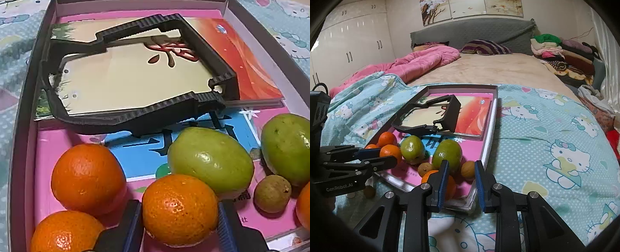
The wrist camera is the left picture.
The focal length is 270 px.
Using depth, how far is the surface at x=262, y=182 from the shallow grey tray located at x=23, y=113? Between the surface at x=262, y=182 and the shallow grey tray located at x=23, y=113, the distance is 15.7 cm.
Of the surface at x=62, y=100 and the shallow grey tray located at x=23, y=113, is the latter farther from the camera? no
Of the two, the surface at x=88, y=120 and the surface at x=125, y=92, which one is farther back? Of the surface at x=88, y=120 and the surface at x=125, y=92, the one sitting further away is the surface at x=125, y=92.
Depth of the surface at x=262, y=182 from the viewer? As far as I can tell, the surface at x=262, y=182 is 14.8 cm from the camera.
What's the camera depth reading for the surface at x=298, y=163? The depth of the surface at x=298, y=163 is 14.3 cm.
